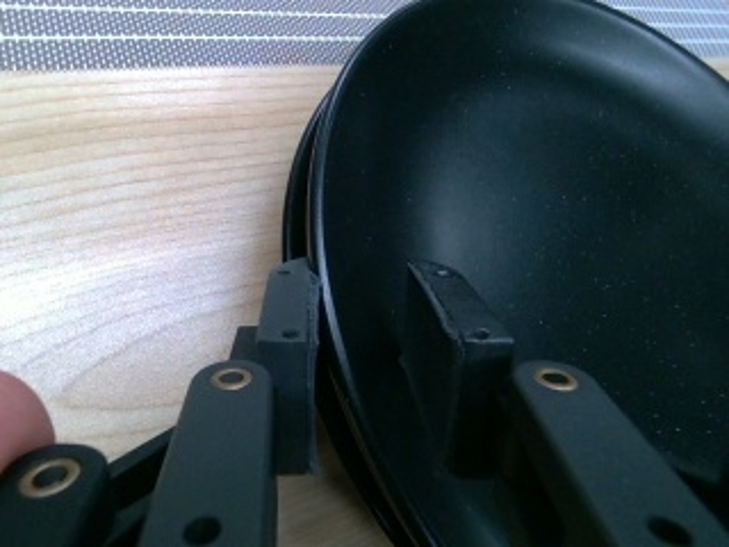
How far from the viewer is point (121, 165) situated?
14.1cm

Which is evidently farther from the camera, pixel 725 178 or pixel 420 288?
pixel 725 178

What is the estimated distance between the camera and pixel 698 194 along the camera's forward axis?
0.202 metres

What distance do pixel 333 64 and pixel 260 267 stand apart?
0.093 metres

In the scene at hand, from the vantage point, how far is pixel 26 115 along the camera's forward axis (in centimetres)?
13.5

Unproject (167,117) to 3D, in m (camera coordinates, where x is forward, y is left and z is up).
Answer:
(0.154, 0.064, 0.050)

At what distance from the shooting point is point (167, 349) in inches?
5.03

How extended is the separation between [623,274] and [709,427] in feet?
0.179

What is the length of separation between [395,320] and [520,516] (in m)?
0.060

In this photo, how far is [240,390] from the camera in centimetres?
6.5

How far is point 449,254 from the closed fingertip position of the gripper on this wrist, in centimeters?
5.0

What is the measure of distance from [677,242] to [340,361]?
6.43 inches

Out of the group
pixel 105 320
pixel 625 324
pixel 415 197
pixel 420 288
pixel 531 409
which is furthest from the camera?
pixel 625 324

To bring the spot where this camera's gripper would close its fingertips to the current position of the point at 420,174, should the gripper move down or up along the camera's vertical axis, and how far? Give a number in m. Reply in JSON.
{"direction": "up", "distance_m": 0.038}

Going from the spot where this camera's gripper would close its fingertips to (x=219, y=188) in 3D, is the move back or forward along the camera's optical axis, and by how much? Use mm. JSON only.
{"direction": "forward", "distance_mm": 38}

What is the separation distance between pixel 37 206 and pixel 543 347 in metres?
0.152

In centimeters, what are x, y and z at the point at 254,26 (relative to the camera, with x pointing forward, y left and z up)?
(18.4, 4.2, 9.4)

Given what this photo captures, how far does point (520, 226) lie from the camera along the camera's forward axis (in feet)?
0.567

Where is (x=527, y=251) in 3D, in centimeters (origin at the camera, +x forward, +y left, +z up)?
(17.1, -5.4, 0.7)

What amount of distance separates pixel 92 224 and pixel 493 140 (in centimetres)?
13.1

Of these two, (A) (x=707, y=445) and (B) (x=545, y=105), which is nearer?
(A) (x=707, y=445)

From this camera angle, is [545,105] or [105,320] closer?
[105,320]

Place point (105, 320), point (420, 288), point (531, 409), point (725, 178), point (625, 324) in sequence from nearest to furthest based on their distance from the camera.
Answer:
point (531, 409)
point (420, 288)
point (105, 320)
point (625, 324)
point (725, 178)

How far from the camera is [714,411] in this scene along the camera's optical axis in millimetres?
172

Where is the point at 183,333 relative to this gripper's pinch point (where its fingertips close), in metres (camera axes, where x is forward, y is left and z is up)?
(0.017, 0.048, -0.009)

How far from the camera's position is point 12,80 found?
0.137 m

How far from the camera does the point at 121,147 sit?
0.471 ft
